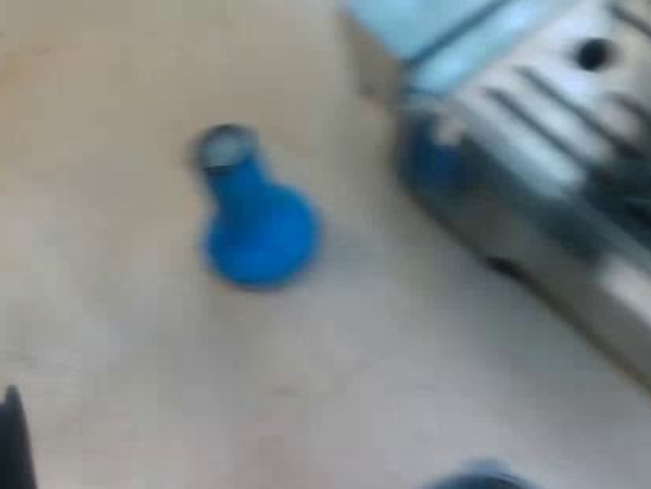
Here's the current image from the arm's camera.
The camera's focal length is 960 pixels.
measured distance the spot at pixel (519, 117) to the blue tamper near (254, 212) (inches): 4.4
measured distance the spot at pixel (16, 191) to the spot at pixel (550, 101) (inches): 10.4
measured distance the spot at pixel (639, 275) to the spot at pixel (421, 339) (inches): 4.0
